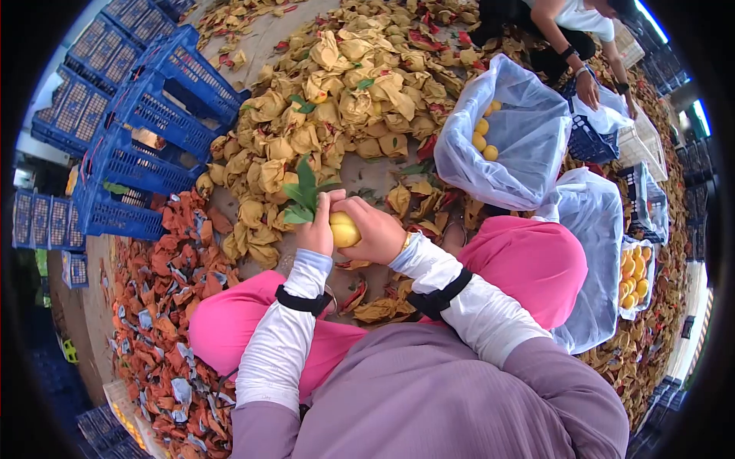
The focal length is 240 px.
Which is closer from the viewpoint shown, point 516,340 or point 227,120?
point 516,340

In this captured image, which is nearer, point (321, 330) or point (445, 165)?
point (321, 330)

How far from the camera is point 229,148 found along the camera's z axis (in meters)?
0.752

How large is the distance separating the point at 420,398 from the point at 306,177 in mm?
318

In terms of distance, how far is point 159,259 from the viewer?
26.14 inches

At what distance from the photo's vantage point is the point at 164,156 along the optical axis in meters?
0.800

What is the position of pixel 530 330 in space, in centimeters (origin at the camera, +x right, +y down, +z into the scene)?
(22.6, 12.9, 24.0)

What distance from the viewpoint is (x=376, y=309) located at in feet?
2.259

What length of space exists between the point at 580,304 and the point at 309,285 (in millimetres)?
786

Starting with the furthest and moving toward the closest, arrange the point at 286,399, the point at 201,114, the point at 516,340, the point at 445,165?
1. the point at 201,114
2. the point at 445,165
3. the point at 286,399
4. the point at 516,340

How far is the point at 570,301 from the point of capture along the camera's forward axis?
10.44 inches

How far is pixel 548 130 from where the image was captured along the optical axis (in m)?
0.513

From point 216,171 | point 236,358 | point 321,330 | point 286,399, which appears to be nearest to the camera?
point 286,399

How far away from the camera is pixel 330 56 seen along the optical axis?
0.493 m

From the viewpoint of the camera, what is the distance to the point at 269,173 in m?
0.612

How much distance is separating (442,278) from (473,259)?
22.1 centimetres

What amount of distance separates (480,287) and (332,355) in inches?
11.31

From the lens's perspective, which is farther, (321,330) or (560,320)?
(321,330)

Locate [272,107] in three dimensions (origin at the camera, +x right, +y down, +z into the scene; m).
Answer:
(-0.278, -0.390, 0.596)

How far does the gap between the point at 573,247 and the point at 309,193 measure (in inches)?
16.60

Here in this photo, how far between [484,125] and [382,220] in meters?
0.614

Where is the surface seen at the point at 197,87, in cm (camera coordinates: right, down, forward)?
(-57.6, -51.1, 53.4)

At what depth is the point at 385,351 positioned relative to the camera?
333mm
